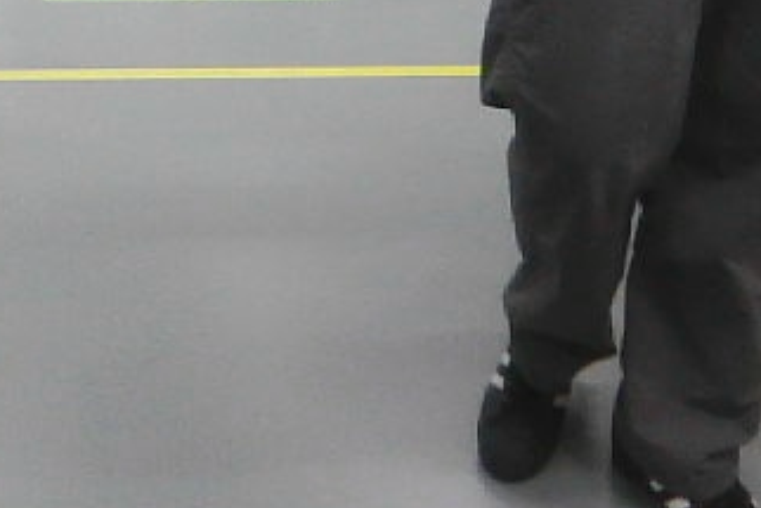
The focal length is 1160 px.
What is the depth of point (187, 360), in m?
1.606
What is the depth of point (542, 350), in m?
1.364
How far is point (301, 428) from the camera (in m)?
1.464
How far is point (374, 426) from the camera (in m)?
1.458
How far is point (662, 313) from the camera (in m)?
1.234
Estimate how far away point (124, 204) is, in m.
2.022
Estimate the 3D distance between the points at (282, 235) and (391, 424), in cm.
50.7
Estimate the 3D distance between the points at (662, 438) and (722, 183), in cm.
29.5
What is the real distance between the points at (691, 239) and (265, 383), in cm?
64.6
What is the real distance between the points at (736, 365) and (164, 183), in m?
1.151
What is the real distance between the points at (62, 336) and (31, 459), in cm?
24.4
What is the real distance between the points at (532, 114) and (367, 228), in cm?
88.2
